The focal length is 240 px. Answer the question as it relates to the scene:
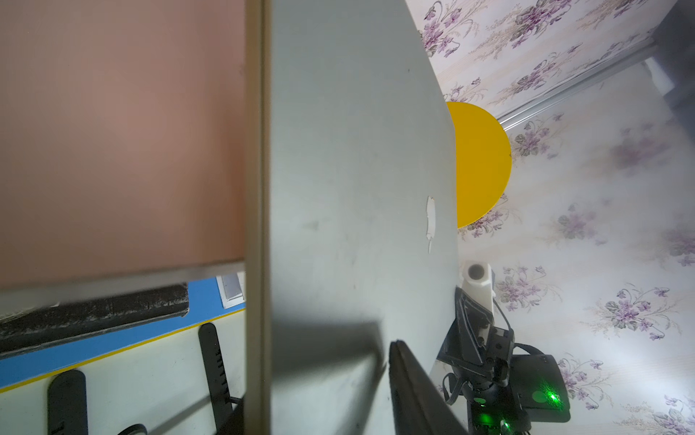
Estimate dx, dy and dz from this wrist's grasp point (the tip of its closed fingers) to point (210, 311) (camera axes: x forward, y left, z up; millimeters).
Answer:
(214, 168, -64)

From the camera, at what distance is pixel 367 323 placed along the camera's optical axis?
0.314ft

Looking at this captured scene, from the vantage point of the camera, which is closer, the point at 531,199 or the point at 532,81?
the point at 532,81

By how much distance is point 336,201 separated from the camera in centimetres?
7.5

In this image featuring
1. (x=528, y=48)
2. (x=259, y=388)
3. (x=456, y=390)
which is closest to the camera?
(x=259, y=388)

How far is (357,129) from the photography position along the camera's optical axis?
8.7 cm

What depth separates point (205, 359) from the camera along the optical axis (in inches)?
16.08

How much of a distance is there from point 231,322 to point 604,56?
1.01m

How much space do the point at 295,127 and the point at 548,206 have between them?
0.84 metres

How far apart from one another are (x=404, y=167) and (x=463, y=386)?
0.33m

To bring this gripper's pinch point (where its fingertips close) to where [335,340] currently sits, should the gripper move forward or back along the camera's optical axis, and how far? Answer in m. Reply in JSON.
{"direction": "back", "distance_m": 0.017}

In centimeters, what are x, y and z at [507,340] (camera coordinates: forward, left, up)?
(29.1, -19.7, -14.1)

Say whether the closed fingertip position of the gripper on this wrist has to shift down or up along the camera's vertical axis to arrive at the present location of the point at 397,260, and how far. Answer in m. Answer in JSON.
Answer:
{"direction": "up", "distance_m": 0.029}

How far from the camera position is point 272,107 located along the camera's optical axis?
57 millimetres

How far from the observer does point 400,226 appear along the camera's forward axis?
0.12 m

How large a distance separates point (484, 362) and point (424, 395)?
0.27 metres

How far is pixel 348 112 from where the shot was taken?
82 millimetres

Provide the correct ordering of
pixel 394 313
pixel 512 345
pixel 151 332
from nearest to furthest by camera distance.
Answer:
1. pixel 394 313
2. pixel 151 332
3. pixel 512 345

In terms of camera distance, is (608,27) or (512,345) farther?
(608,27)

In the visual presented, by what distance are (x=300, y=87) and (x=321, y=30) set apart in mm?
20

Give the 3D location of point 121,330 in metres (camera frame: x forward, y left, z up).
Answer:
(0.229, 0.210, -0.102)

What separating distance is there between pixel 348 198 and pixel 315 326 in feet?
0.12

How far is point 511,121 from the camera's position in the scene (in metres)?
0.69

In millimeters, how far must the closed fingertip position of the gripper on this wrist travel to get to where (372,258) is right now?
36

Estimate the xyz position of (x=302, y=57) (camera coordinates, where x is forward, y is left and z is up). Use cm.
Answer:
(6.3, 1.1, 3.8)

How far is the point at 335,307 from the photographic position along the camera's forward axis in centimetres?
7.8

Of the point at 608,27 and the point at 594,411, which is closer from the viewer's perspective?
the point at 608,27
